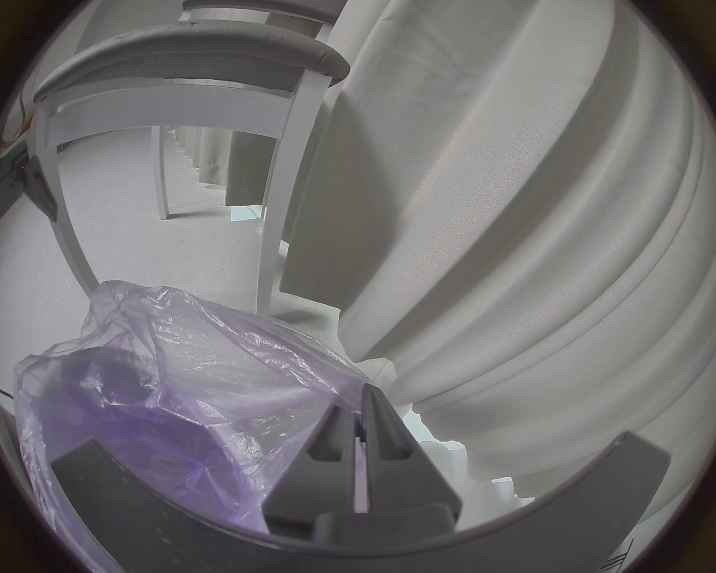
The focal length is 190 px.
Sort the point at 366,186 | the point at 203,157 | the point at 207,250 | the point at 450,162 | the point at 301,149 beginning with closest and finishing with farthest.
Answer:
the point at 301,149 < the point at 450,162 < the point at 366,186 < the point at 207,250 < the point at 203,157

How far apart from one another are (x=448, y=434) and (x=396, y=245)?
0.382 m

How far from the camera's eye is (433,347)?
0.332 meters

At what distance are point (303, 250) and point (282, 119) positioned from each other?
0.241 meters

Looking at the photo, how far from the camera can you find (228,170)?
462 millimetres

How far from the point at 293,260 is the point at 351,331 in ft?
0.610

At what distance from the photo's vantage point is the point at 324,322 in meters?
0.460

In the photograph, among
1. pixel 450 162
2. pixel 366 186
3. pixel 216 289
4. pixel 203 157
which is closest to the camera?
pixel 450 162

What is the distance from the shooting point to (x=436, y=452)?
0.330 meters

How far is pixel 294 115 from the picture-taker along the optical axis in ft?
0.441

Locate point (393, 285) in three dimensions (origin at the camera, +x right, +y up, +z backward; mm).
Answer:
(53, 3, -287)

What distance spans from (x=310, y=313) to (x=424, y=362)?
28.2 cm

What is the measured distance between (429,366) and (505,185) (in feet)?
0.918

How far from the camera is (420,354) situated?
358 mm

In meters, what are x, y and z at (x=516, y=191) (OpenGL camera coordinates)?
(0.152, 0.092, -0.141)

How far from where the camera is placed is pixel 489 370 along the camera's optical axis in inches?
8.92

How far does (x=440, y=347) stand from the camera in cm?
31.3

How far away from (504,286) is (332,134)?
0.317 m

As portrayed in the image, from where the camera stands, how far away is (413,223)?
0.268 meters

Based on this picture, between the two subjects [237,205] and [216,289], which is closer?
[216,289]

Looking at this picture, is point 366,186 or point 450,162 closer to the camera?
point 450,162

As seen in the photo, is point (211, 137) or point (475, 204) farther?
point (211, 137)

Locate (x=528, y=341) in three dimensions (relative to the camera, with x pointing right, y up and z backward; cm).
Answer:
(20.4, -6.5, -18.0)
